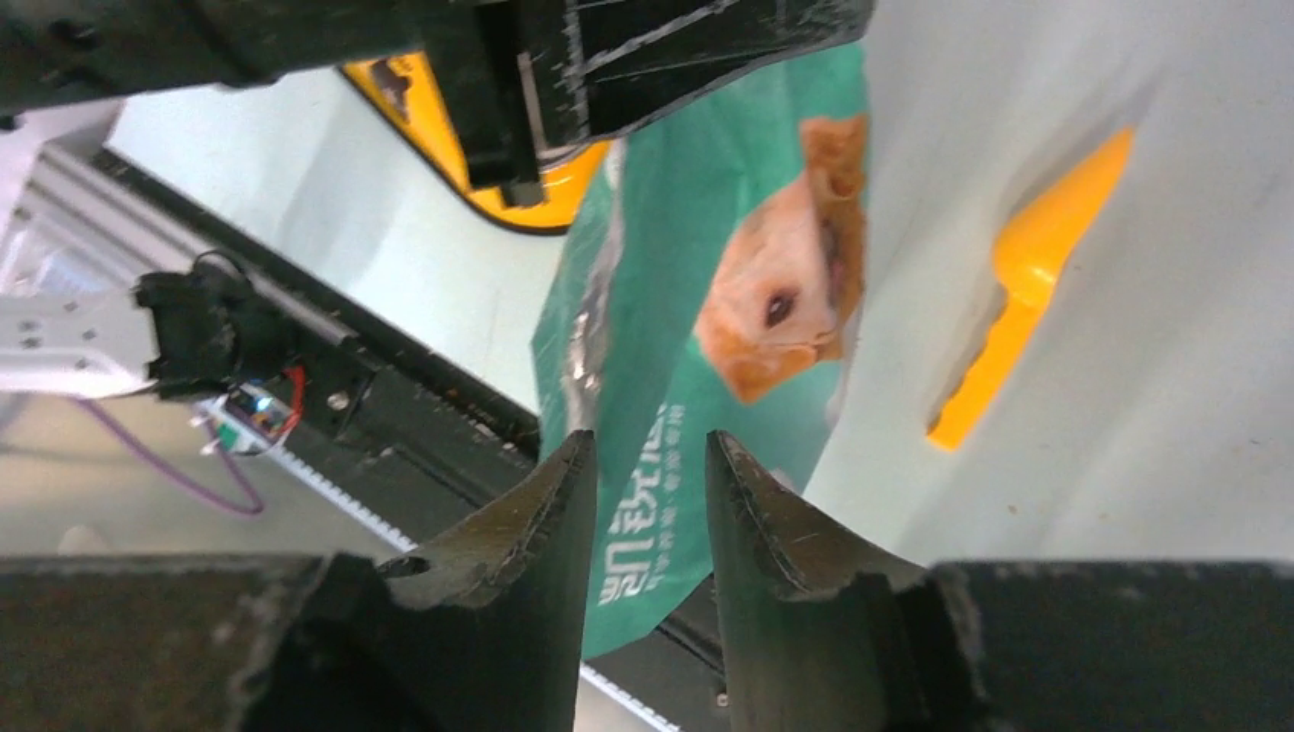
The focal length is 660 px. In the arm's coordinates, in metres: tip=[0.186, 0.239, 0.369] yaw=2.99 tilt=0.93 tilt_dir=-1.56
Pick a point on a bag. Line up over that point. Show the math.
Bag: pixel (658, 296)
Going straight down, the gripper lands at: (751, 403)
Error right in the picture: about -0.004 m
Error up in the picture: about 0.037 m
Picture right, in the arm's axes = (cos(yaw), sin(yaw)) = (cos(2.99), sin(2.99)) = (-0.989, 0.151)
Picture up, in the arm's axes = (-sin(yaw), cos(yaw)) = (-0.151, -0.989)
Move = error right * picture right + error up * picture up = -0.004 * (-0.989, 0.151) + 0.037 * (-0.151, -0.989) = (-0.002, -0.037) m
New position = tip + move = (0.186, 0.239) + (-0.002, -0.037) = (0.184, 0.202) m
Distance to move = sqrt((-0.002)^2 + (-0.037)^2) = 0.037 m
Lined up before the move (within 0.02 m)? 0.037 >= 0.02, so no
